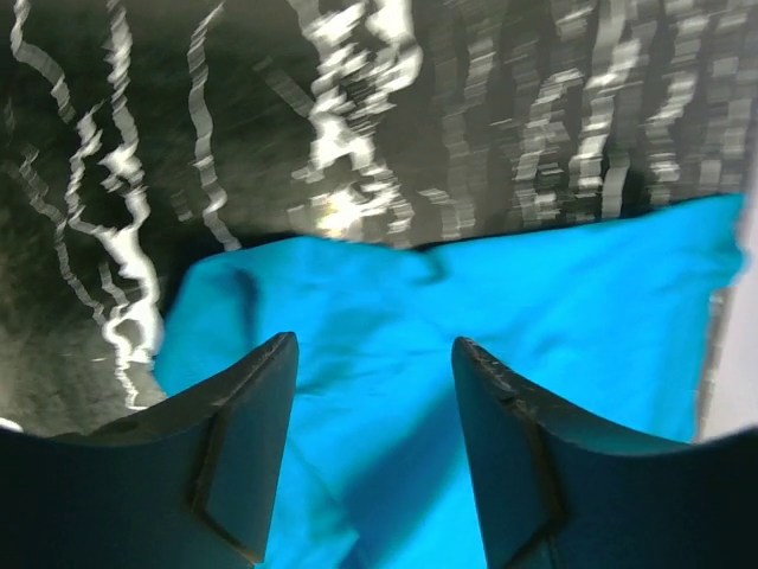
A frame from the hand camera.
* **fingertip distance (the teal cloth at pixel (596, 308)) (centimeters):** 31
